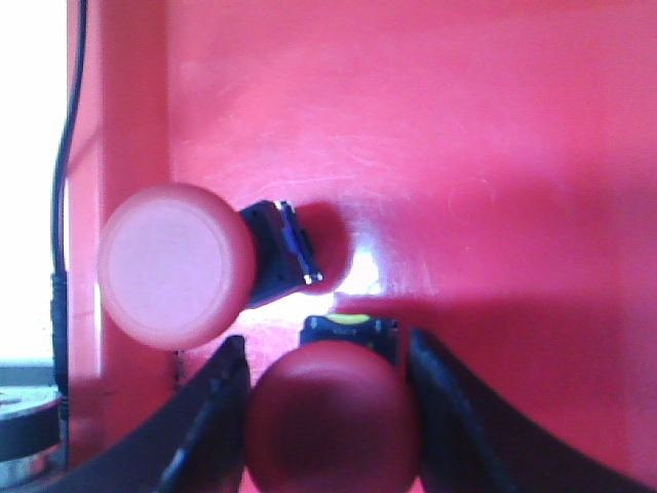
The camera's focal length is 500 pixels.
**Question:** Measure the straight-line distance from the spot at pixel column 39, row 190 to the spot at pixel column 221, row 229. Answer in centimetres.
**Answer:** 13.9cm.

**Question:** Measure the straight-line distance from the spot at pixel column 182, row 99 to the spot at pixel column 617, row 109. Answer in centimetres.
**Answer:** 15.7cm.

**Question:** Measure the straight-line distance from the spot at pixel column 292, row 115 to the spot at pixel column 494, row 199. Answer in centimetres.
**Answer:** 8.0cm.

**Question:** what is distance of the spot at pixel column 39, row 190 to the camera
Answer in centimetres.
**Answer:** 21.3cm.

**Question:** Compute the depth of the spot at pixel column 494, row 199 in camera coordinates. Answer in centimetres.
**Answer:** 17.6cm.

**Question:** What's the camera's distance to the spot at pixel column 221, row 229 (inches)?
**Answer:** 4.5in.

